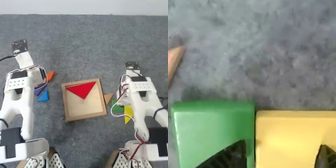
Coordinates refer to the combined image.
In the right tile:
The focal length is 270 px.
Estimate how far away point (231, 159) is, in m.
0.109
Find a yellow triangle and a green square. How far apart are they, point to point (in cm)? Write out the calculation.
Yellow triangle: pixel (311, 139), depth ~ 12.2 cm
Green square: pixel (209, 131), depth ~ 11.8 cm
Difference across the image ~ 4.5 cm
Depth difference = 12.2 - 11.8 = 0.4 cm
Straight-line distance = sqrt(difference across the image**2 + depth difference**2) = sqrt(4.5**2 + 0.4**2) = 4.5 cm
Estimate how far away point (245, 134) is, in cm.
11.9
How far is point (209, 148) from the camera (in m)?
0.121
